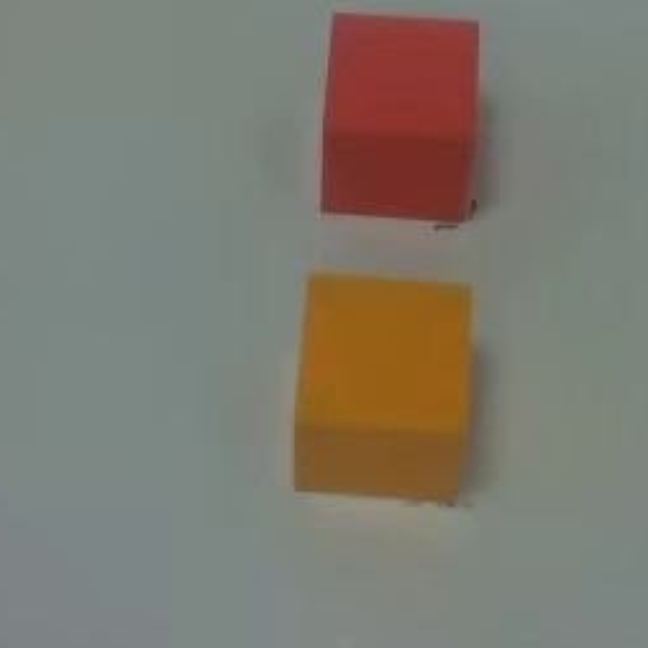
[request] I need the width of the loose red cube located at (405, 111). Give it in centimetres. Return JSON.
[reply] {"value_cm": 4.0}
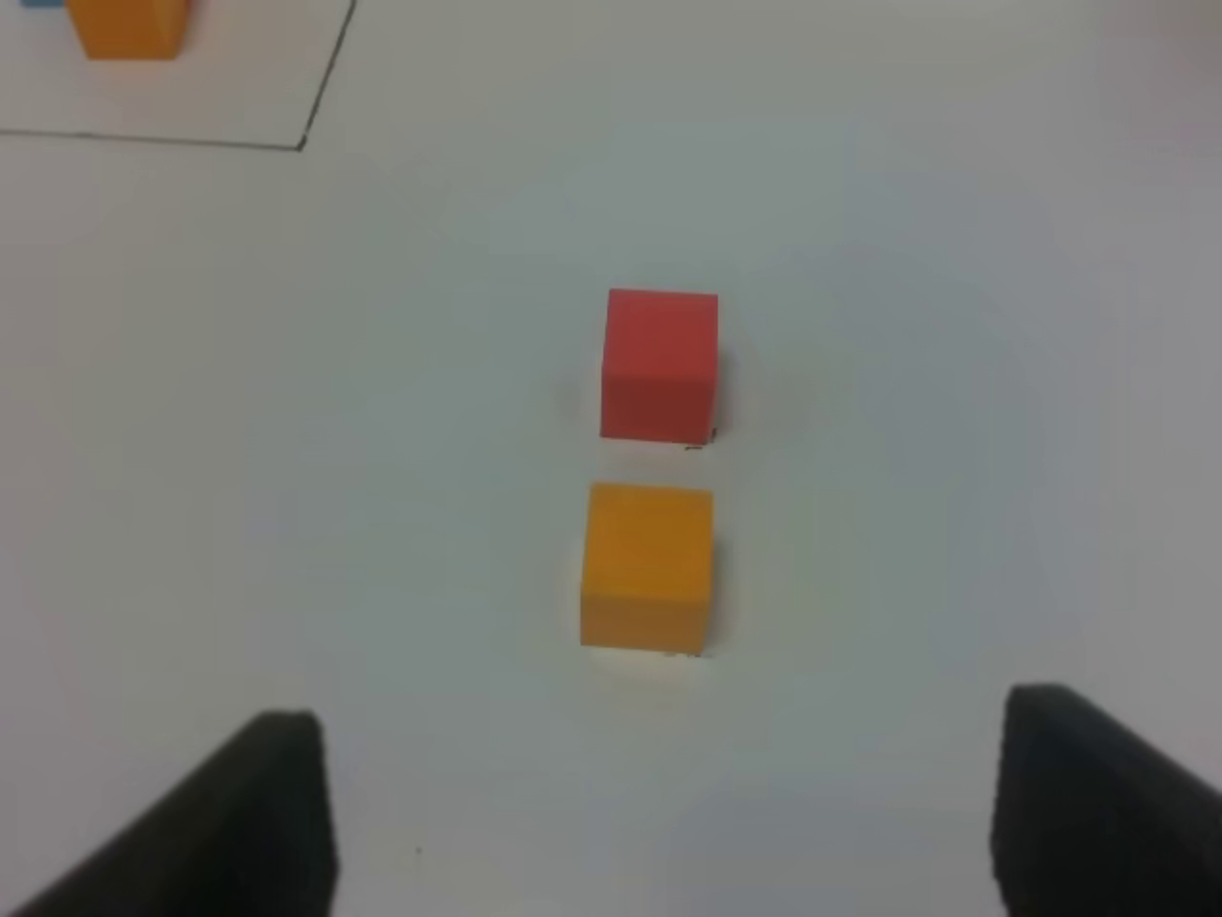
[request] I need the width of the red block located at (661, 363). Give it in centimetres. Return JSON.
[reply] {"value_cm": 4.0}
